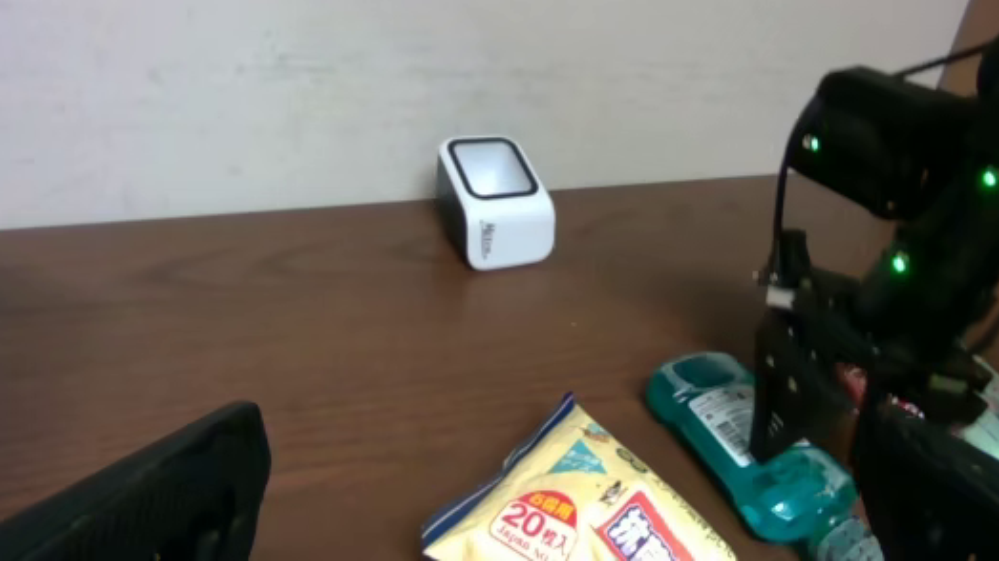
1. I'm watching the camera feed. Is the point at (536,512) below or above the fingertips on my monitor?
below
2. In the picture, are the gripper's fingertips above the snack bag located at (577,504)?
yes
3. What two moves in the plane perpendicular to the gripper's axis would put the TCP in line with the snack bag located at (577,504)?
right 0.4 in / down 7.1 in
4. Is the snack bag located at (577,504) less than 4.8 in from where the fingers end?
no
